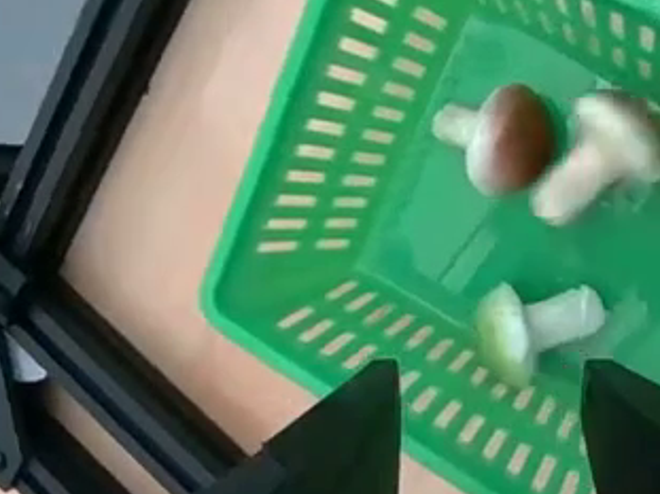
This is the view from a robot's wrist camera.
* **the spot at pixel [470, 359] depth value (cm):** 19
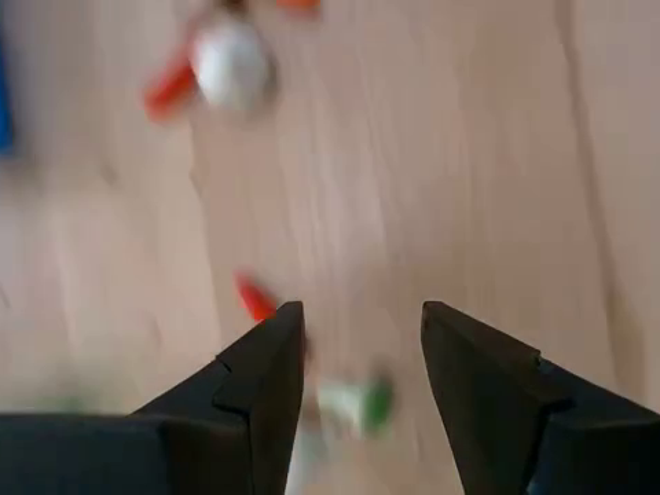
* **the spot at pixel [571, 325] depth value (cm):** 21
